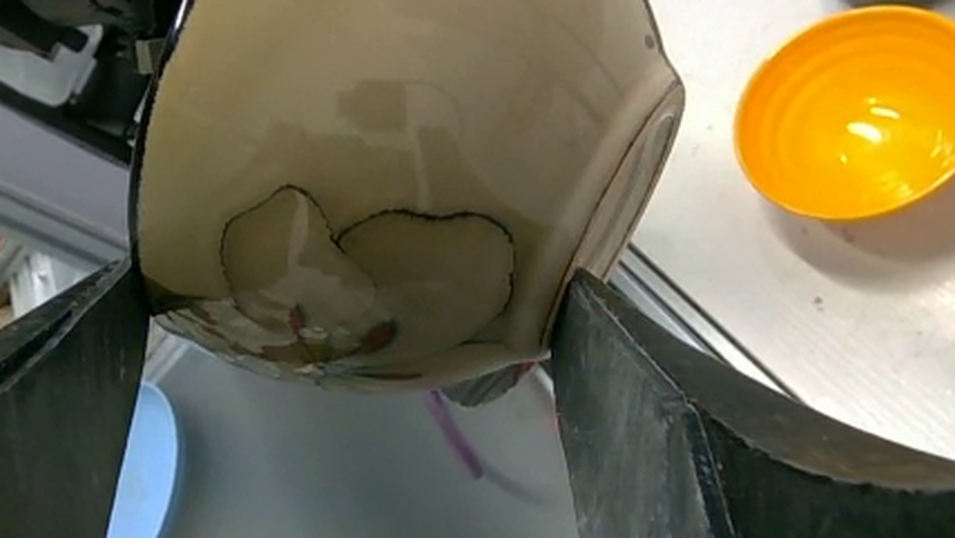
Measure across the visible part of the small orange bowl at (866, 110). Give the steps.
Real size ≈ 11.2 cm
Opposite edges: (819, 22), (910, 204)
Size in pixels = √((910 − 819)² + (204 − 22)²) = 203 px
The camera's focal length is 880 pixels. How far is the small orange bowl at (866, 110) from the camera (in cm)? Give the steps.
Depth = focal length × real size / size in pixels = 880 × 11.2 / 203 = 48.6 cm
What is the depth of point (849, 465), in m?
0.07
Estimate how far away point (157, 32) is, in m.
0.25
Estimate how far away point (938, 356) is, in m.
0.43
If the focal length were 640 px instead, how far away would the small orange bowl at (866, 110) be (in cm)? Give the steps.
Depth = focal length × real size / size in pixels = 640 × 11.2 / 203 = 35.3 cm
